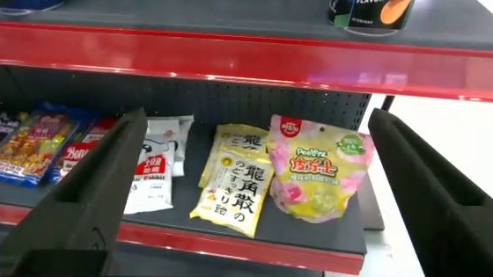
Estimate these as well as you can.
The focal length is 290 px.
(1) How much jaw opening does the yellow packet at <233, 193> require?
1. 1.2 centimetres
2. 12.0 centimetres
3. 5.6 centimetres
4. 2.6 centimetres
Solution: 2.
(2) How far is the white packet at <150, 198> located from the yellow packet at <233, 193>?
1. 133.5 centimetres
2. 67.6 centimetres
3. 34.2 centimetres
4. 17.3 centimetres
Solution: 4.
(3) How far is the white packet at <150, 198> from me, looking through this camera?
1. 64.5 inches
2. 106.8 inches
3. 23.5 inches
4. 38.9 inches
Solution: 3.
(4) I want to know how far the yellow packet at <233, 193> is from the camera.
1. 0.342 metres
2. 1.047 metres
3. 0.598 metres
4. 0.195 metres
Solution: 3.
